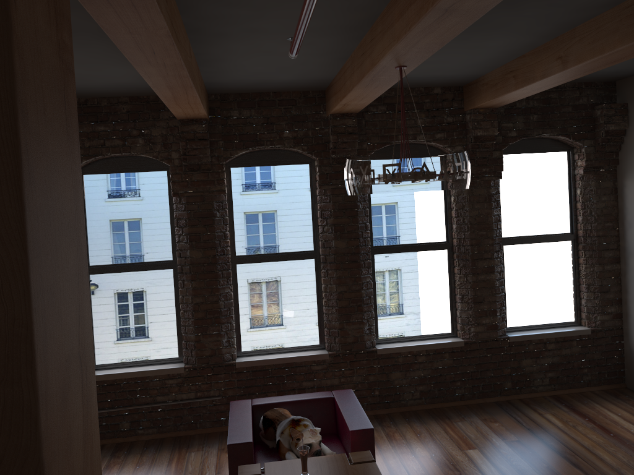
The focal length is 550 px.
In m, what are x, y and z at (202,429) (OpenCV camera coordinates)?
(-1.15, 2.19, 5.53)

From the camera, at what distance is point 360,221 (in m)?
5.71

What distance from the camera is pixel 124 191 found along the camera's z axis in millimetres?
5568

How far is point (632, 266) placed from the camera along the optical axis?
5904 millimetres

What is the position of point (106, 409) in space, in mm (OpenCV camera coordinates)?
(-2073, 1944, 5408)

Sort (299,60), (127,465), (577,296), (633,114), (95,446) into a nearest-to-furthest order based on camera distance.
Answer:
(95,446) → (299,60) → (127,465) → (633,114) → (577,296)

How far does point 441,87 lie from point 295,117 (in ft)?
5.18

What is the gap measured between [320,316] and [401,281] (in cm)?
96

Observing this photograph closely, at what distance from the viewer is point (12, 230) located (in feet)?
2.46

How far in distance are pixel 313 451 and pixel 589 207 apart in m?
4.10

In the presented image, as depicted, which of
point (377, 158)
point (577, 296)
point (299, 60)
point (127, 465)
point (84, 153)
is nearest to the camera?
point (377, 158)

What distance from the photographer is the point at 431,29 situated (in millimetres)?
2761

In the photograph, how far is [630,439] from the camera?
488 centimetres

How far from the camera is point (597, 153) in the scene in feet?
19.6

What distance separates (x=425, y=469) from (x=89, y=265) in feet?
12.2

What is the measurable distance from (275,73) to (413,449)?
3545 millimetres

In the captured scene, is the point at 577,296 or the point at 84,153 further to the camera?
the point at 577,296

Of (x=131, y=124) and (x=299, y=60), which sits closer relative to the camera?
(x=299, y=60)

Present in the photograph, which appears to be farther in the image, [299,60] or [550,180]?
[550,180]

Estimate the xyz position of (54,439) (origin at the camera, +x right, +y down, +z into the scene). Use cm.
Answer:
(-39, 34, 81)

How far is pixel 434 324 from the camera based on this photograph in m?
6.00

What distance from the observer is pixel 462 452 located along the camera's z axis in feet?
15.8

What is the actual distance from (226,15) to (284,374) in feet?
12.3
